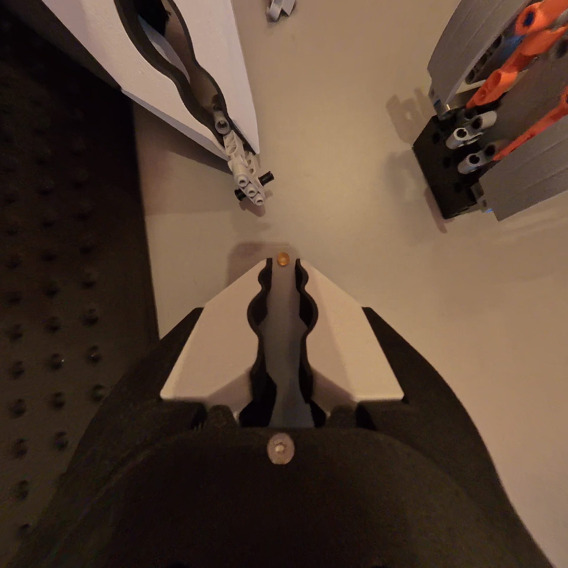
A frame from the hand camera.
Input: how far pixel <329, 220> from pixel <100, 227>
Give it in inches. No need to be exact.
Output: About 6in.
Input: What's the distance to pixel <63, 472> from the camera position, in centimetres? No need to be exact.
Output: About 13cm.
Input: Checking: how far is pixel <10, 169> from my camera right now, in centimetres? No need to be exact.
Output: About 15cm.
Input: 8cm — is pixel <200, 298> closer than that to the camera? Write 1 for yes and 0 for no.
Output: 0
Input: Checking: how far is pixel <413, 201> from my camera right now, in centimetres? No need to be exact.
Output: About 16cm.
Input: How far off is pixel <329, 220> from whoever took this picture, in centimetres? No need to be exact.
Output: About 16cm.
